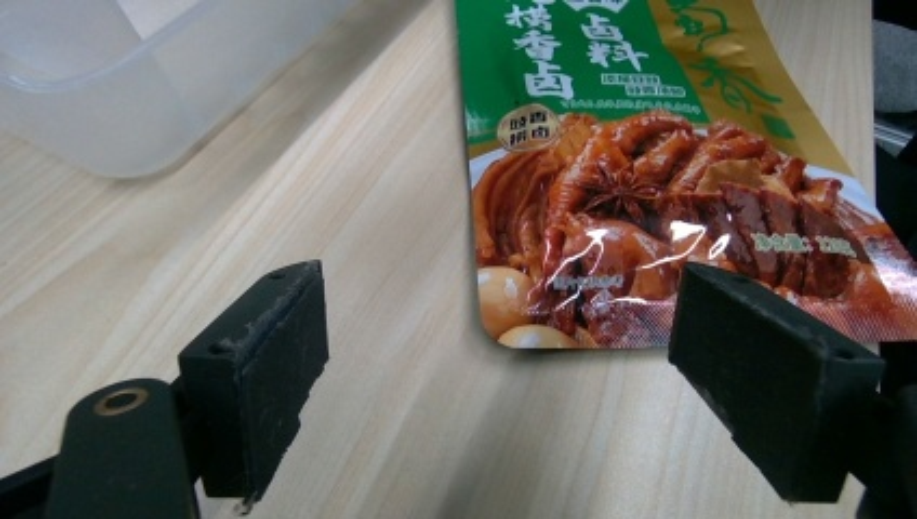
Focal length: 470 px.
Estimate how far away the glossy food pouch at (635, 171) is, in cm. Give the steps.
True size ≈ 16.0 cm
Edges: (470, 176), (844, 166)
Size in the image = √((844 - 470)² + (176 - 166)²) = 374 px
Distance = focal length × true size / size in the image = 470 × 16.0 / 374 = 20.1 cm
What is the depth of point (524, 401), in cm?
14.5
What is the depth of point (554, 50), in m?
0.216
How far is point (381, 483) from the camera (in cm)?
13.0
